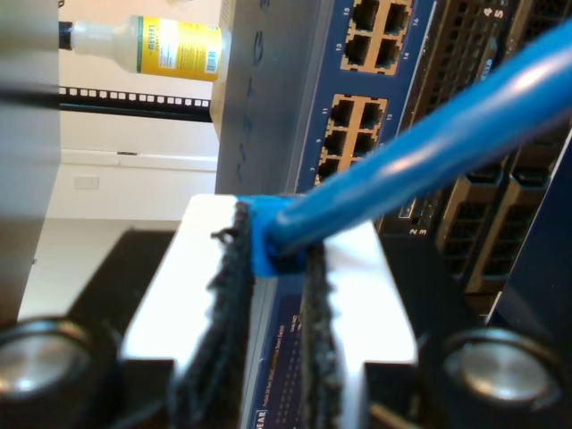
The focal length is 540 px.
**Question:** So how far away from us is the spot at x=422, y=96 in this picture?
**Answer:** 0.24 m

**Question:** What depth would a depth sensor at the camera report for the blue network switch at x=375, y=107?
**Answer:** 0.25 m

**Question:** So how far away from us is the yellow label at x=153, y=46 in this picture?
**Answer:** 0.68 m

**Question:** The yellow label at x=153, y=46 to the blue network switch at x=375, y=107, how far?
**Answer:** 0.51 m

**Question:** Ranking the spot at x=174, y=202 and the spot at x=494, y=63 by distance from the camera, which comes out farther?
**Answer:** the spot at x=174, y=202

